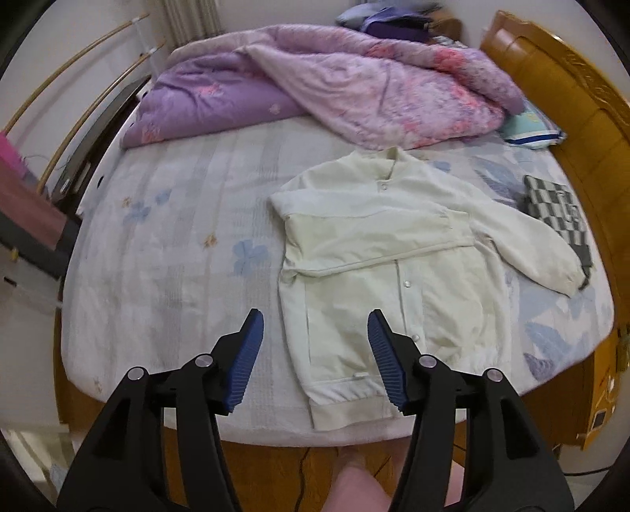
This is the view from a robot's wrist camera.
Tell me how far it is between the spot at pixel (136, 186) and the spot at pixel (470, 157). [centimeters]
The 3D distance between the spot at pixel (136, 186) and the spot at pixel (470, 157) comes to 111.6 cm.
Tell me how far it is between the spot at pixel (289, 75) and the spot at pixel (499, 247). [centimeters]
The 3D distance between the spot at pixel (289, 75) and the spot at pixel (499, 247) comes to 79.0 cm.
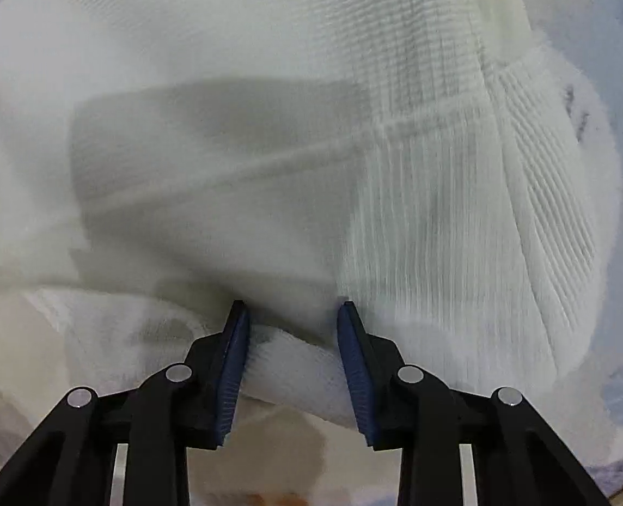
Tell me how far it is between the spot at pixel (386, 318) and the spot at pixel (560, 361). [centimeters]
The 3D distance between the spot at pixel (386, 318) and the spot at pixel (560, 361) comes to 10.8 cm.
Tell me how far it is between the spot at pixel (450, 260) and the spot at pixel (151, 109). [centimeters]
The 3D distance between the spot at pixel (450, 260) and the spot at pixel (151, 109) comes to 13.5 cm.
